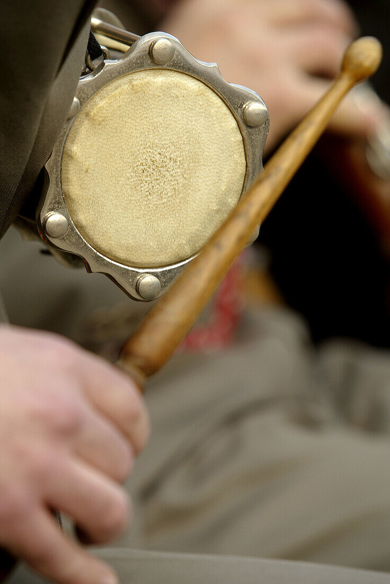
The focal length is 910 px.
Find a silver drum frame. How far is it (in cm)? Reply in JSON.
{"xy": [87, 88], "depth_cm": 34.4}
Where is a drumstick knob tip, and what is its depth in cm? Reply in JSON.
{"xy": [362, 58], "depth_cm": 39.6}
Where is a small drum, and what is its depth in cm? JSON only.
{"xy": [151, 163], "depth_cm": 35.6}
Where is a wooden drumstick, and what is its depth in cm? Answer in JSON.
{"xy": [240, 226], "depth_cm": 34.6}
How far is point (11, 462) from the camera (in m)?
0.296
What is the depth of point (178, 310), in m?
0.324
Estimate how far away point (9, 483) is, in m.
0.294
